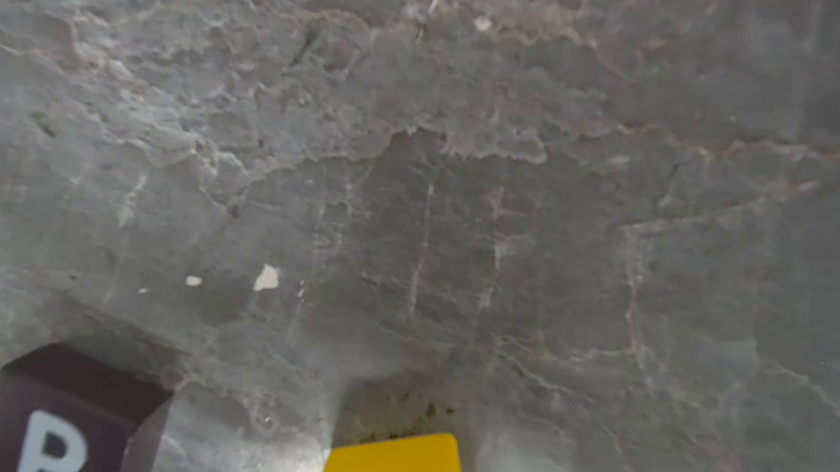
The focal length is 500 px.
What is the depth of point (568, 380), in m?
0.106
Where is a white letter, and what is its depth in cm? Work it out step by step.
Pixel: (45, 425)
Edge pixels: (22, 448), (84, 462)
Size in the image = √((84 − 22)² + (462 − 448)²) = 64 px
True size ≈ 1.3 cm
Depth = focal length × true size ÷ size in the image = 500 × 1.3 ÷ 64 = 10.2 cm
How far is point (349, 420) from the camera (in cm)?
11.1
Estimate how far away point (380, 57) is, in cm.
9.6
